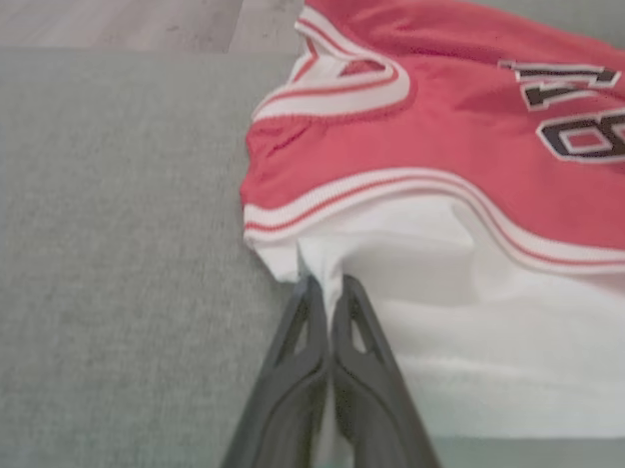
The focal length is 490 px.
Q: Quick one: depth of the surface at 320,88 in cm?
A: 22.9 centimetres
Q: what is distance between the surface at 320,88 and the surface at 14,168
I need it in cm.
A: 13.4 centimetres
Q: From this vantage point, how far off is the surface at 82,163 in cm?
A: 20.5 centimetres
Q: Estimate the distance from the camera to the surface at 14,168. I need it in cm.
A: 20.2 centimetres
